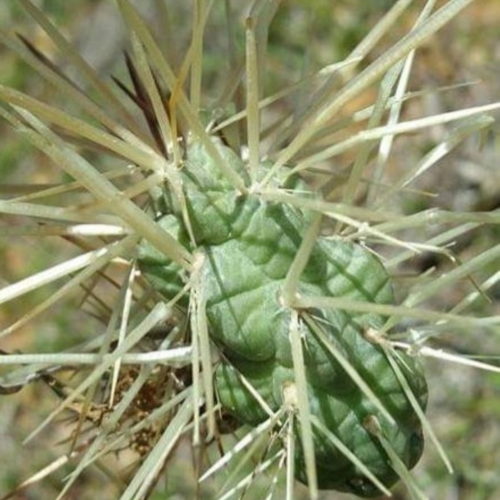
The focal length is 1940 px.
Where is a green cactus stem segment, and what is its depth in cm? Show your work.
Position in the image: (265, 323)
Edge pixels: (182, 168), (397, 478)
Apparent size = √((397 - 182)² + (478 - 168)²) = 377 px
True size ≈ 4.3 cm
Distance from the camera = focal length × true size / apparent size = 1940 × 4.3 / 377 = 22.1 cm
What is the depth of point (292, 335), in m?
0.21
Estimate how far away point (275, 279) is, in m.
0.22
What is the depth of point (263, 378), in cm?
22.3
